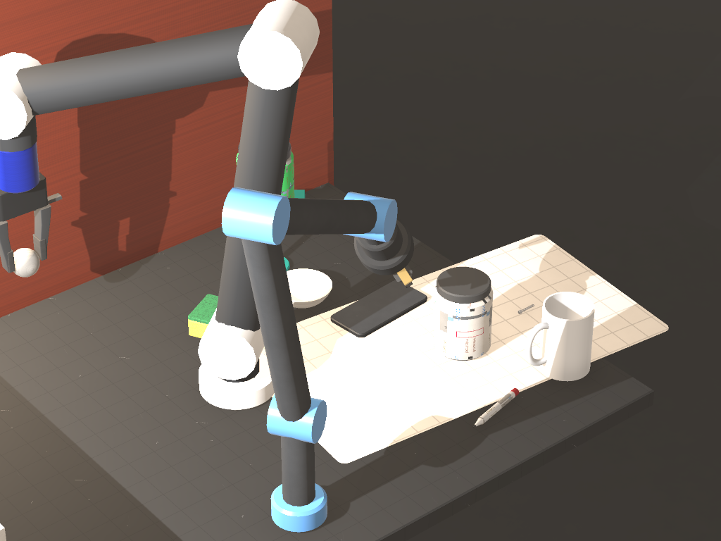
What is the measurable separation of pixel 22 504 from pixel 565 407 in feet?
2.587

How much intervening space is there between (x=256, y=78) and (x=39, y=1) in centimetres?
46.2

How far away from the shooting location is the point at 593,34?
17.812 feet

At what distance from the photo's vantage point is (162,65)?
2.539 meters

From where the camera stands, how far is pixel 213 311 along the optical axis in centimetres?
295.3

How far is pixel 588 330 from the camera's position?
282.8 cm

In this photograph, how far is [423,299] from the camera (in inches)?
119.29

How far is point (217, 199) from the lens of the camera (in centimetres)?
319.4

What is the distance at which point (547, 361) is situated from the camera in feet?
9.386

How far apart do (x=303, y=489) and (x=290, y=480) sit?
2.2 centimetres

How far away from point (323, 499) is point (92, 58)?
2.177 feet

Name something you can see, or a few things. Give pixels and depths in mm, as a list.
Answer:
- mug (564,337): 2821 mm
- ball (26,262): 2789 mm

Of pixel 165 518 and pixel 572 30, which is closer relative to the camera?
pixel 165 518

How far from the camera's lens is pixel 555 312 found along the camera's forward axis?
9.451 feet

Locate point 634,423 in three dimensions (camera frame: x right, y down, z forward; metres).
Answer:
(0.560, 0.311, 3.948)

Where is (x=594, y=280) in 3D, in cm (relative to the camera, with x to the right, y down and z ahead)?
(37.4, 1.6, 308.8)

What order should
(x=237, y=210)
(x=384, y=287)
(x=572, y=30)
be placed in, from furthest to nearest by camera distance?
(x=572, y=30), (x=384, y=287), (x=237, y=210)

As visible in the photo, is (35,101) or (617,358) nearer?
(35,101)
